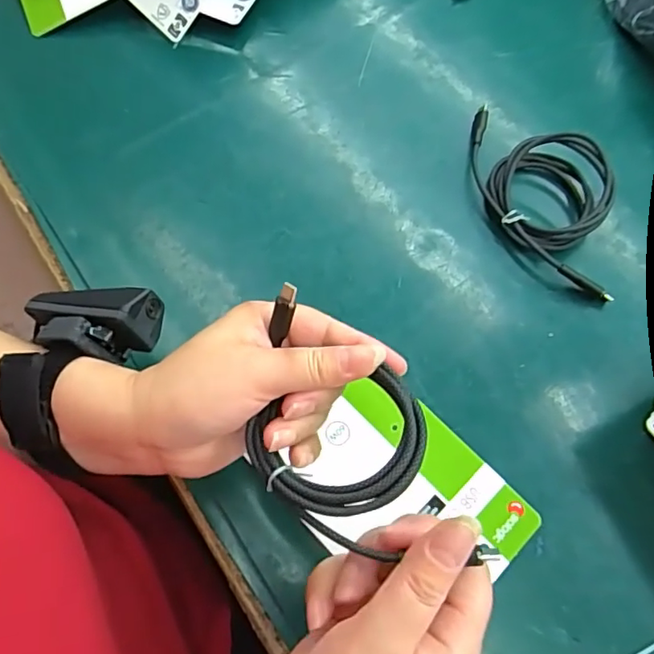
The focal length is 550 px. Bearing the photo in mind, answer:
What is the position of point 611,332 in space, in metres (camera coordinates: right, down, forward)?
(0.187, 0.003, 0.359)

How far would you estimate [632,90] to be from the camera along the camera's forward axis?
17.61 inches

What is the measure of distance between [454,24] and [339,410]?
0.346 metres

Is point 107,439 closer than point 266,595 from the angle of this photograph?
Yes

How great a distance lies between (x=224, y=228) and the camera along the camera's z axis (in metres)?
0.381

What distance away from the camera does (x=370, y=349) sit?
0.251 metres

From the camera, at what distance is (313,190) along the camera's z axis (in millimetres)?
394

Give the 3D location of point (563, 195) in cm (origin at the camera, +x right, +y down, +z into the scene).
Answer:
(17.2, -9.5, 39.7)

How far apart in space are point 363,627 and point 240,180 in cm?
30.3

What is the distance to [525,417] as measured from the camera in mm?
335

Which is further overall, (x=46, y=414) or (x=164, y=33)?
(x=164, y=33)

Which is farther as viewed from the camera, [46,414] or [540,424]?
[540,424]

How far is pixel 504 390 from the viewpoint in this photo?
0.341 m

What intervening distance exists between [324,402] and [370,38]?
1.072 feet

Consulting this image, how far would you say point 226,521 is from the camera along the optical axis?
0.312 meters

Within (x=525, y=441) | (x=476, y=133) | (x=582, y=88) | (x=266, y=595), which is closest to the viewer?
(x=266, y=595)

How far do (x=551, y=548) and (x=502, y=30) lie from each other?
0.401 metres

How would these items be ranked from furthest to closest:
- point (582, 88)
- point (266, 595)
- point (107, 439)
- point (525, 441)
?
point (582, 88), point (525, 441), point (266, 595), point (107, 439)

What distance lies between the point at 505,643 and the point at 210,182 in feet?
1.124

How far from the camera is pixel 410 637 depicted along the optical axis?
0.199m

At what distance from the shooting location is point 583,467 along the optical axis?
324 millimetres

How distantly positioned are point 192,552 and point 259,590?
10.3 centimetres

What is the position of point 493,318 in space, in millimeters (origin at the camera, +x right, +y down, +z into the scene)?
(109, -6, 357)
